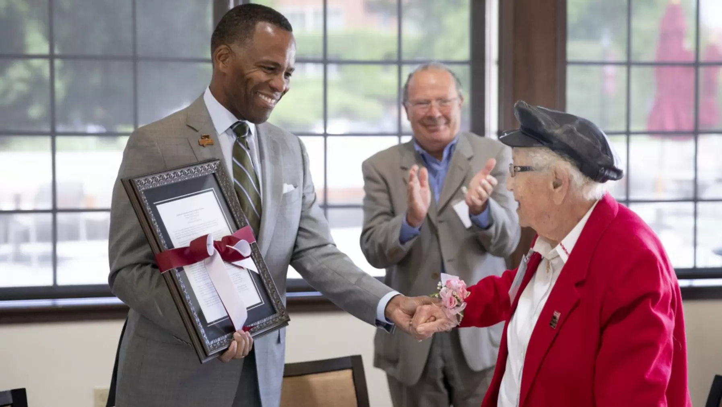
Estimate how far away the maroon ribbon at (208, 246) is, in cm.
429.5
